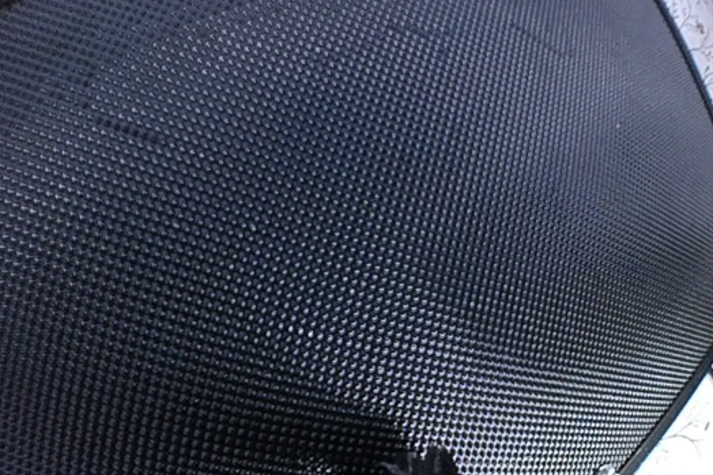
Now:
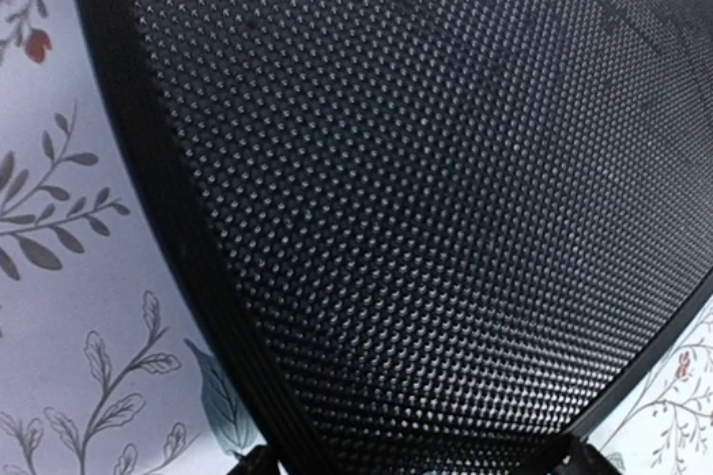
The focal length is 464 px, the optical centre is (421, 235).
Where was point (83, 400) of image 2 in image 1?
out of view
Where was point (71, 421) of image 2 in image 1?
out of view
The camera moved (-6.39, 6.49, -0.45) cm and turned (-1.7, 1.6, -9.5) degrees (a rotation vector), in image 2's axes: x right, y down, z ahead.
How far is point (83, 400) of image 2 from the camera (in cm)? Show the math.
Same point in image 1: out of view, so can't triangulate
Depth ≈ 9.5 cm
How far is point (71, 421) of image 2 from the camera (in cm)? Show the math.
Same point in image 1: out of view, so can't triangulate
Depth ≈ 9.3 cm
